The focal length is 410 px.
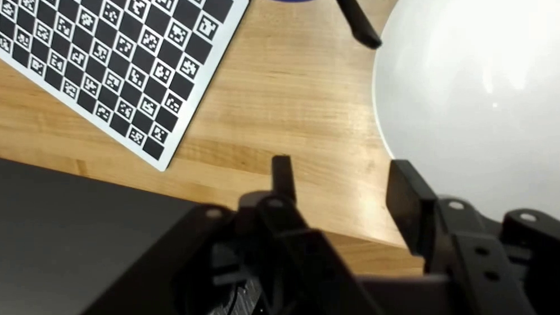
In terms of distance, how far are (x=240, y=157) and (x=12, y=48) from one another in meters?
0.258

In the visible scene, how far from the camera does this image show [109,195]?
0.466 metres

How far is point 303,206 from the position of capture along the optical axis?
0.374m

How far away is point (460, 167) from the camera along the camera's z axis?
252 millimetres

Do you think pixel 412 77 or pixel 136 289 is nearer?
pixel 136 289

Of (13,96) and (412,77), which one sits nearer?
(412,77)

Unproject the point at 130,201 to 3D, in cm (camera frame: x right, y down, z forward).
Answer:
(-16.6, 4.9, 45.6)

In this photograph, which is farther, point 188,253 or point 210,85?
point 210,85

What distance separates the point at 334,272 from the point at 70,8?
1.184ft

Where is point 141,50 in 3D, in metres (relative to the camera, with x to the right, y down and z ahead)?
(-0.118, -0.091, 0.347)

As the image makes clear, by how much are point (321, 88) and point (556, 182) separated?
160 millimetres

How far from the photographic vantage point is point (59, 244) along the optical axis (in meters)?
0.560

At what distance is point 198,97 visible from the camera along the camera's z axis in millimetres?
350

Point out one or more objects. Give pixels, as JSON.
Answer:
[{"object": "black fork", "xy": [352, 11]}]

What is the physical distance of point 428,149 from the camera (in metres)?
0.248

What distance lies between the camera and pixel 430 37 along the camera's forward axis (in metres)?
0.230

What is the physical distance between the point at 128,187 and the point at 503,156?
35.8cm

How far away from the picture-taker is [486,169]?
0.834ft
